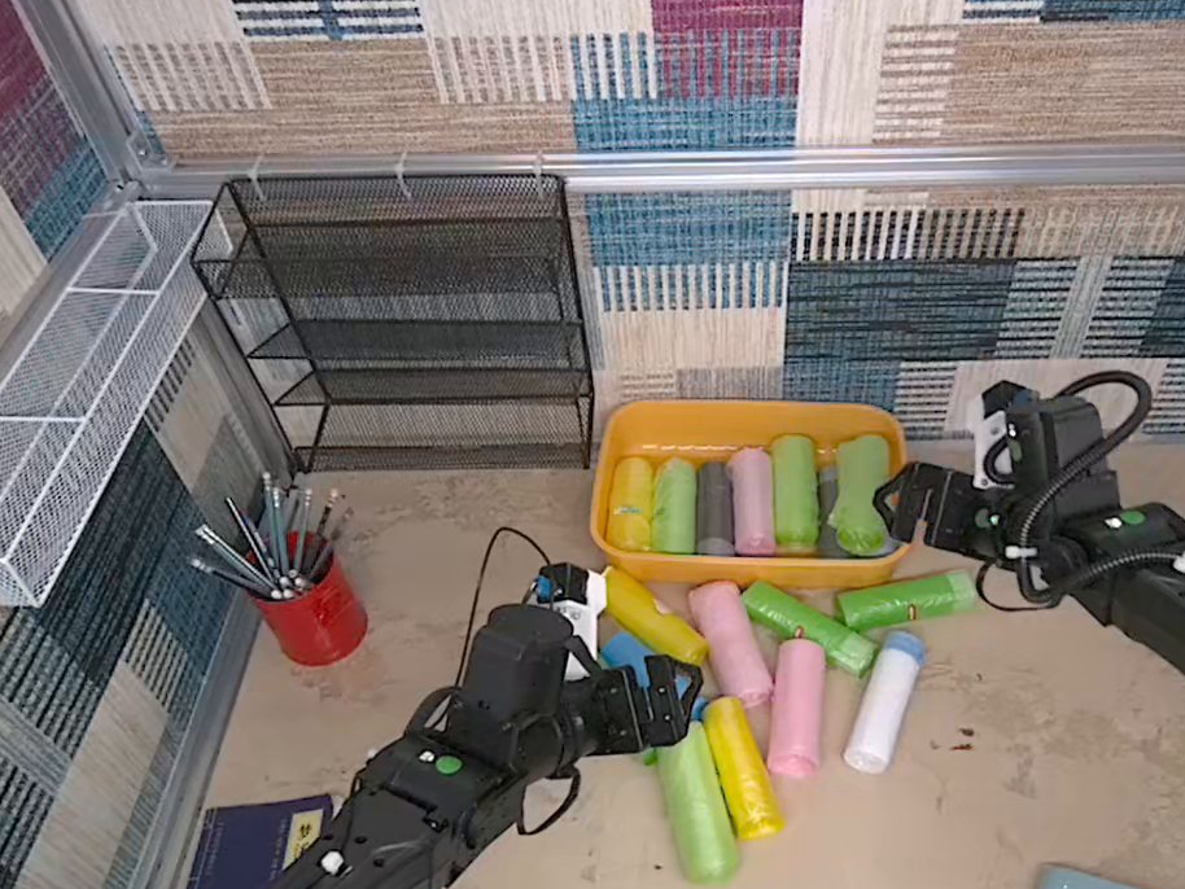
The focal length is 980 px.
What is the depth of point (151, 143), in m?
0.936
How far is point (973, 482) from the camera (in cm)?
80.0
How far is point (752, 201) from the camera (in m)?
1.014
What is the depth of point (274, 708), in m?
1.012
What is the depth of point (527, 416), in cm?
121.9
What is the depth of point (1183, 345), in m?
1.162
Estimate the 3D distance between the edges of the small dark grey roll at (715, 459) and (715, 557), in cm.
13.0
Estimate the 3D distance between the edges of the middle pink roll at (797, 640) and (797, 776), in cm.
14.2
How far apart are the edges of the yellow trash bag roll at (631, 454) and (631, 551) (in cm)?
13.4
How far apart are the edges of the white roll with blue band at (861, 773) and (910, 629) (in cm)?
15.9
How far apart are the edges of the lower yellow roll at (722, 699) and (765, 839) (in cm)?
14.0
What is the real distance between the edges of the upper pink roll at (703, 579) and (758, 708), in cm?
15.2
